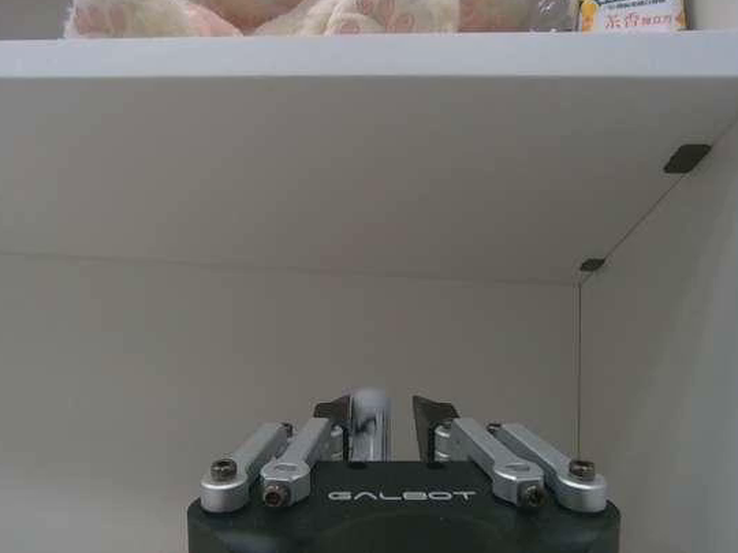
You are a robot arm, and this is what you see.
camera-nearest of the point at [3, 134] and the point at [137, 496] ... the point at [3, 134]
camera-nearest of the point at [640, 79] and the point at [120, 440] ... the point at [640, 79]
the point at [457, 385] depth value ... 38.5 cm
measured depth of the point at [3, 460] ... 40.9 cm
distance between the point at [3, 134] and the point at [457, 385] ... 30.9 cm
